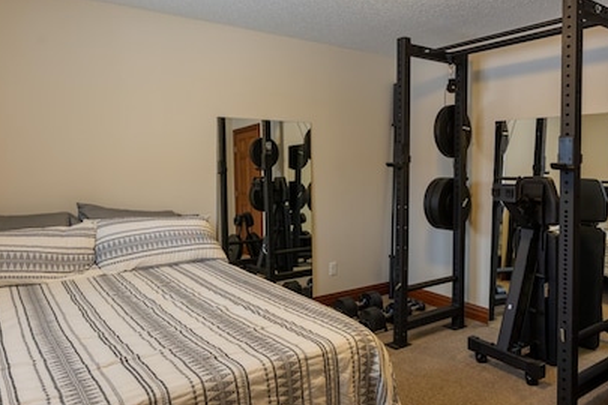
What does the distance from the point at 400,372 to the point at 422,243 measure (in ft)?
5.36

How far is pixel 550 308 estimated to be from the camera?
9.81 feet

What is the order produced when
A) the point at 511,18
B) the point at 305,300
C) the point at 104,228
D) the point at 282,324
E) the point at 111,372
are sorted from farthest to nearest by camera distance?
the point at 511,18 → the point at 104,228 → the point at 305,300 → the point at 282,324 → the point at 111,372

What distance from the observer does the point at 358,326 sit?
67.6 inches

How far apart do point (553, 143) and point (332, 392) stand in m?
2.57

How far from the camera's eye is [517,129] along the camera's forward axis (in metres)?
3.41

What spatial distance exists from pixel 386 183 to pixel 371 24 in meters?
1.62

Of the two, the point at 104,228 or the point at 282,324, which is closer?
the point at 282,324

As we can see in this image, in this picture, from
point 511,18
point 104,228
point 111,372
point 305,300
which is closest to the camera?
point 111,372

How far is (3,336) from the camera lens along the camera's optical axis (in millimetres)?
1619

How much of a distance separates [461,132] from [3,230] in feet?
9.93

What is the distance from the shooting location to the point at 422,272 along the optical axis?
14.1ft

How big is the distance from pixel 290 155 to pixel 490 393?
2165 mm

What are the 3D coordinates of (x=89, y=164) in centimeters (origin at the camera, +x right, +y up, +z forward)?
(-135, 25, 289)

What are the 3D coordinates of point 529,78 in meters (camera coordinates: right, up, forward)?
(1.66, 0.92, 3.33)

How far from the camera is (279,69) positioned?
11.9ft

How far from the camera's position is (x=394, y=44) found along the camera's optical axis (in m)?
3.85

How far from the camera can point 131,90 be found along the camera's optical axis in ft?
9.81

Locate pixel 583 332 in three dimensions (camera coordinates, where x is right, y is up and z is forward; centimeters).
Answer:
(145, -66, 244)

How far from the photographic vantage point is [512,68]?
135 inches

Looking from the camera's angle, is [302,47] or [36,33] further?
[302,47]

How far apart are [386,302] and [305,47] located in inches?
93.1

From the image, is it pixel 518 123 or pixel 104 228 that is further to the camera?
pixel 518 123
